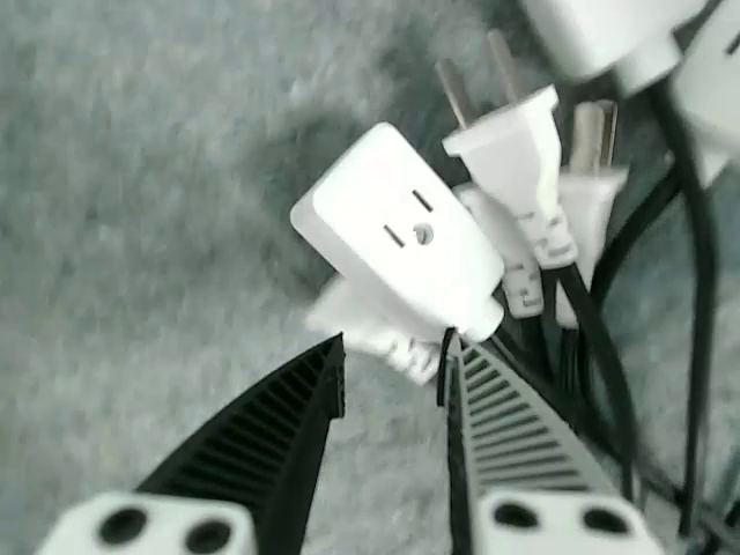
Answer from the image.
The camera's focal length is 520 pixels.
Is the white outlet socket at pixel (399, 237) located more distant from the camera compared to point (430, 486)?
No

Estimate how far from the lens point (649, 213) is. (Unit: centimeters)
12.9 cm

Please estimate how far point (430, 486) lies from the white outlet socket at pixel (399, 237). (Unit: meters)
0.087 m

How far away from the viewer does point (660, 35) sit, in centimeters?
11.1 cm

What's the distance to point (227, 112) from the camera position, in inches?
5.3 in

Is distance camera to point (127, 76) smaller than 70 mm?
No

